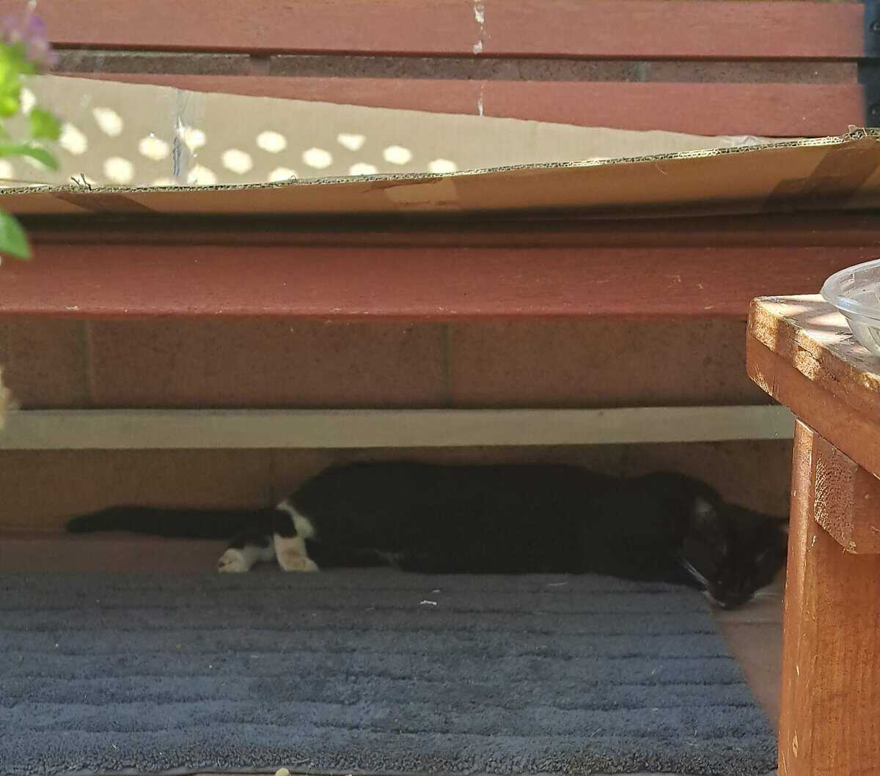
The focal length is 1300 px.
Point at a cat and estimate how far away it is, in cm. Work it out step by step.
Pixel: (489, 525)
Endpoints: (72, 520), (785, 536)
Span in the image = √((785 - 72)² + (536 - 520)²) = 713 px
True span ≈ 70.0 cm
Distance = focal length · true span / span in the image = 1300 · 70.0 / 713 = 127.6 cm
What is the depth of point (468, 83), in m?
1.339
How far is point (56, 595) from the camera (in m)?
1.184
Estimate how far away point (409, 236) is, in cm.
89.5
